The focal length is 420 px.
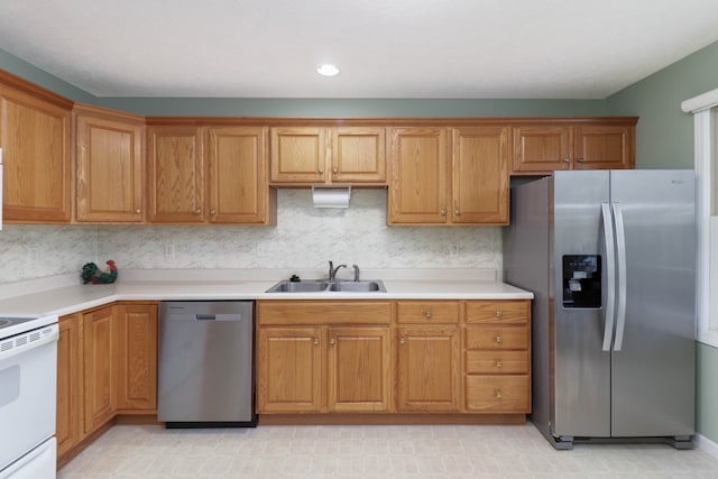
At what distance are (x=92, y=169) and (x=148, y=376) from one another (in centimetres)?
146

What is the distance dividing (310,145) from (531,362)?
2210mm

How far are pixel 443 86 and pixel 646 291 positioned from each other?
6.35 feet

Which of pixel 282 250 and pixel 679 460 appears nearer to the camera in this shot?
pixel 679 460

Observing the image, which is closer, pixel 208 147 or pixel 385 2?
pixel 385 2

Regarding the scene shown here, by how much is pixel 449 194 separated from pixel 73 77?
2.87 meters

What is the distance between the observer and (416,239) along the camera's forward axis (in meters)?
3.51

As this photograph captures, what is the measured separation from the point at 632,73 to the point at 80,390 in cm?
409

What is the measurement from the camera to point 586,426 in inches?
99.2

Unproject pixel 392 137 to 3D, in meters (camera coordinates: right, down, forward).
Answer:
(0.25, -0.77, 3.14)

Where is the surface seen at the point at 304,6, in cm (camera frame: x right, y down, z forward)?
(-27, -115, 205)

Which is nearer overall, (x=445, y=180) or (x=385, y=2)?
(x=385, y=2)

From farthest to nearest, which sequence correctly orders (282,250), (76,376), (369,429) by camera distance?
(282,250), (369,429), (76,376)

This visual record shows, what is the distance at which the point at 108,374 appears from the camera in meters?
2.66

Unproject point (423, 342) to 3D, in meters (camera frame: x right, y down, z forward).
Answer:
(0.44, 0.70, 2.82)

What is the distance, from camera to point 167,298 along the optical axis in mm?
2750

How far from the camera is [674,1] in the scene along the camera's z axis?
202 centimetres

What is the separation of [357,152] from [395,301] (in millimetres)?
1163

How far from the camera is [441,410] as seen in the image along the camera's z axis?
281 cm

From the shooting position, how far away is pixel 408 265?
3508mm

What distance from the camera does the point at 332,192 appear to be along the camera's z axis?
3.27 m

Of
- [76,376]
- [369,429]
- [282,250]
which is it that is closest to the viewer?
[76,376]

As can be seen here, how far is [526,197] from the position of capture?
9.57 feet
